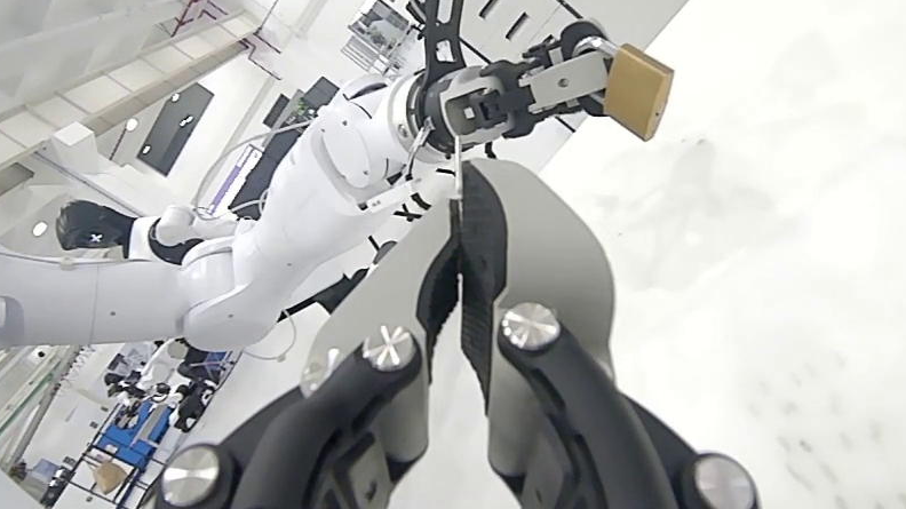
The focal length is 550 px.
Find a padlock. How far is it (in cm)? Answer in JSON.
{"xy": [640, 90], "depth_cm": 29.2}
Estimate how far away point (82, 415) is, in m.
4.658
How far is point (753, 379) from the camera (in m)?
0.281
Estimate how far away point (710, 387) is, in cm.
30.2
